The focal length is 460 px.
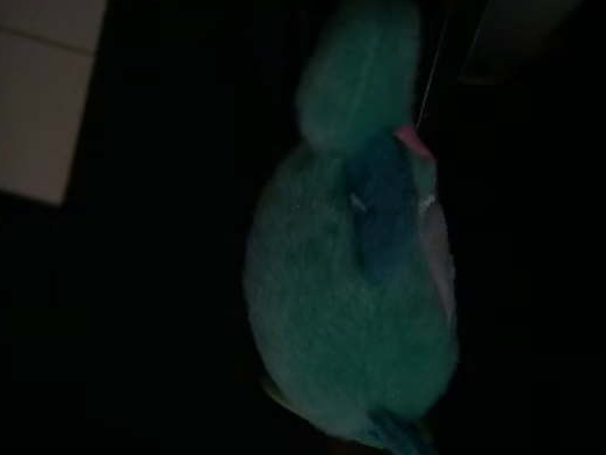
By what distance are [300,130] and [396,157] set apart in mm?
16

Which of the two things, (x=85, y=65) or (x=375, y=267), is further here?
(x=85, y=65)

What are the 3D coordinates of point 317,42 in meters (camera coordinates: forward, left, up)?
(0.069, -0.002, 0.028)

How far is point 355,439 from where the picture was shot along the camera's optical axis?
0.296 ft

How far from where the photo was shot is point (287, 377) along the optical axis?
0.088 meters

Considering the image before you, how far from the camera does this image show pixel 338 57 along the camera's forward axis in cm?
6.8

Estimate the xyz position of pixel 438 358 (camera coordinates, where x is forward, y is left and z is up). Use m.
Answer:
(0.084, -0.025, -0.024)

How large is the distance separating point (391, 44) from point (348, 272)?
3.6 cm

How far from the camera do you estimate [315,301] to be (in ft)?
0.263

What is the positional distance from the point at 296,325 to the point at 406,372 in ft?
0.071

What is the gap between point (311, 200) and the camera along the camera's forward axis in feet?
0.250

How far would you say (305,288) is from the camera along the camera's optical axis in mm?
80

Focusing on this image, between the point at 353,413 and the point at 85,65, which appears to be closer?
the point at 353,413

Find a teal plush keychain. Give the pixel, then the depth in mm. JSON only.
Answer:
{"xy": [355, 272], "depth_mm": 77}

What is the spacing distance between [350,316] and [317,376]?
1.5 centimetres

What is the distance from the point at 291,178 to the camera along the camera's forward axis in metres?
0.077

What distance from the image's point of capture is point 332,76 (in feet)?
0.225
